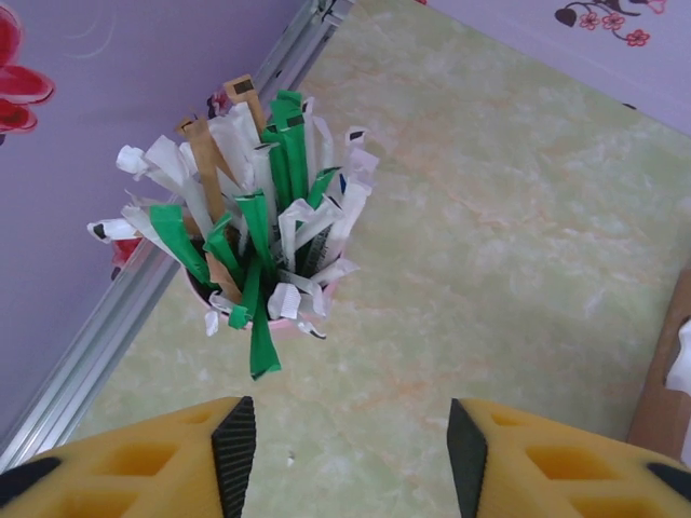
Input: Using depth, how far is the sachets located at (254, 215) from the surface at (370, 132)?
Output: About 0.300 m apart.
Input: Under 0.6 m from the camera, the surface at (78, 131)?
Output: Yep.
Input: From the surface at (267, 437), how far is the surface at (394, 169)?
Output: Approximately 0.301 m.
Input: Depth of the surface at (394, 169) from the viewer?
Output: Close to 0.465 m.
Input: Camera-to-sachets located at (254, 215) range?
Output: I'd say 0.208 m.
